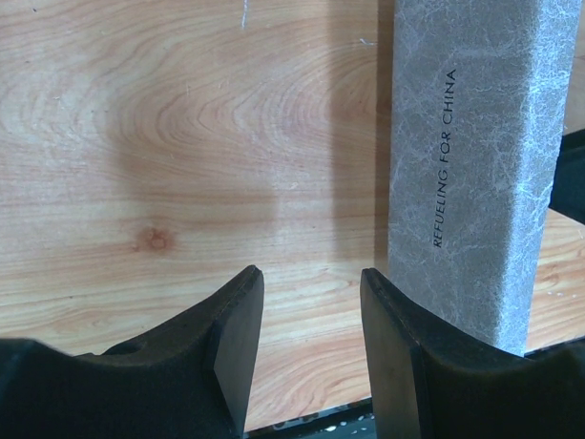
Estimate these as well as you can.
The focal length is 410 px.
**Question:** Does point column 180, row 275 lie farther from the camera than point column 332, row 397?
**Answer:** No.

